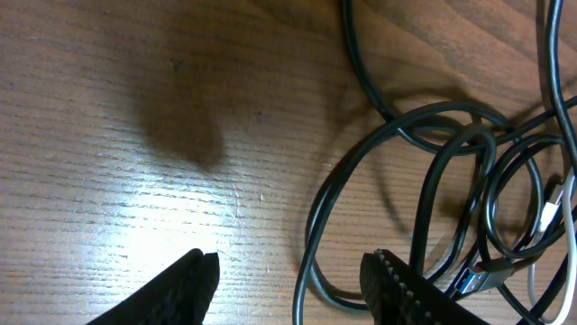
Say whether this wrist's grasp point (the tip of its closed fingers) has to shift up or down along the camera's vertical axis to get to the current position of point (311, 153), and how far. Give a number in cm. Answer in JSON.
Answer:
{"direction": "up", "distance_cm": 3.8}

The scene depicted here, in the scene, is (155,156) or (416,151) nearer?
(155,156)

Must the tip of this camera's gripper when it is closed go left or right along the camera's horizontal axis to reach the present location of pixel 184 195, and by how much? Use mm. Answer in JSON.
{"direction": "left", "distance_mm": 43}

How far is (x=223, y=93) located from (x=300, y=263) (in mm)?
93

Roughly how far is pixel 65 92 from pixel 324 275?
0.14 meters

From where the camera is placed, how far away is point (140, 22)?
0.318 feet

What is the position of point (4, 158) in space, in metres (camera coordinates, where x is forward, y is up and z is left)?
(0.100, 0.002, 0.099)

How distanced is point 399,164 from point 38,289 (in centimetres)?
16.9

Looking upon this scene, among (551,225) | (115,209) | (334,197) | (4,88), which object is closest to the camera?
(4,88)

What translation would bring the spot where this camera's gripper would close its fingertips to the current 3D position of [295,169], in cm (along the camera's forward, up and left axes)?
(3.6, 3.1, -0.3)

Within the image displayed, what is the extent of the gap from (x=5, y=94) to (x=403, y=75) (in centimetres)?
14.8

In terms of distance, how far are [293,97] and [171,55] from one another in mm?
48

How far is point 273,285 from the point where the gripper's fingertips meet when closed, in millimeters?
64

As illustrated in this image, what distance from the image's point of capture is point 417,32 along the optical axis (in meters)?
0.12

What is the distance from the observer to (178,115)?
11.1cm

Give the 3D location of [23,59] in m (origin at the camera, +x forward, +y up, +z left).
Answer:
(0.092, 0.033, 0.085)

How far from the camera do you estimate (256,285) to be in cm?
14.9

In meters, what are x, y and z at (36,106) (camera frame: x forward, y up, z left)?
(0.098, 0.019, 0.086)

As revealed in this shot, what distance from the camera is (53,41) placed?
9.3 centimetres

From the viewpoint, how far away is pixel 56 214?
111 millimetres

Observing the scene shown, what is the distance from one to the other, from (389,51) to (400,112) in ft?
0.09

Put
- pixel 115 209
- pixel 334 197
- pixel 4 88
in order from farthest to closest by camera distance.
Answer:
pixel 334 197 → pixel 115 209 → pixel 4 88

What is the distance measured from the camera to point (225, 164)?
4.81 inches

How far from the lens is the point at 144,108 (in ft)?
0.35

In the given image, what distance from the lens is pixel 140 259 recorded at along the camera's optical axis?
0.13m

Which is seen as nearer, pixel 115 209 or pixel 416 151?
pixel 115 209
